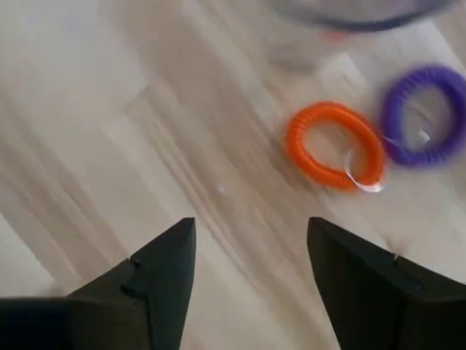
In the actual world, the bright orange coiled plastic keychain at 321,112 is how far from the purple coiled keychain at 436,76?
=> about 6.2 cm
